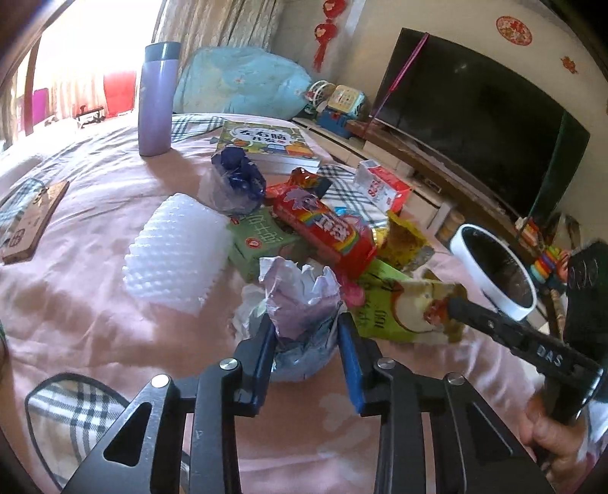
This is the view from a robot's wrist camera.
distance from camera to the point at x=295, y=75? Roughly 128.4 centimetres
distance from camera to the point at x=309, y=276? Roughly 12.0 centimetres
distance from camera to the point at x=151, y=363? Roughly 12.3 centimetres
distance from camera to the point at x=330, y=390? Roughly 14.3 centimetres
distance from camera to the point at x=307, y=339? Roughly 11.7 centimetres
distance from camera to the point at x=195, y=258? Roughly 14.8 centimetres
